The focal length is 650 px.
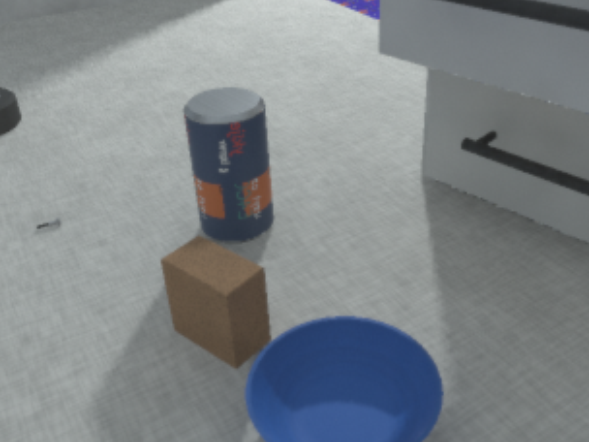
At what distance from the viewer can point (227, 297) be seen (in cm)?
41.4

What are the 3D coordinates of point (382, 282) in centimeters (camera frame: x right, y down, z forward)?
(7.1, 4.9, 51.7)

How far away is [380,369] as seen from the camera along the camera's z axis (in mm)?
430

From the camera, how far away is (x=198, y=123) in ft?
1.66

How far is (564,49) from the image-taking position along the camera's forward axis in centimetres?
39.4

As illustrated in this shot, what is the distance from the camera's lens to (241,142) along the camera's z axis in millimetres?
514

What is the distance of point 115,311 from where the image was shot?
19.96 inches

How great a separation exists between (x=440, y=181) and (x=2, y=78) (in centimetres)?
65.2

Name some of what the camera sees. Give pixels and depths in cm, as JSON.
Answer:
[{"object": "box", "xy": [217, 299], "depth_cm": 42.1}, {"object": "can", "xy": [231, 163], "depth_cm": 52.2}, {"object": "bowl", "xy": [343, 394], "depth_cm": 42.2}]

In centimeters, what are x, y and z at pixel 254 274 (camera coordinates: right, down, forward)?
(-2.6, 3.5, 42.9)

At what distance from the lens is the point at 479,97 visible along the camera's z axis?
545 mm

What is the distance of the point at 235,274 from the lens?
429 millimetres
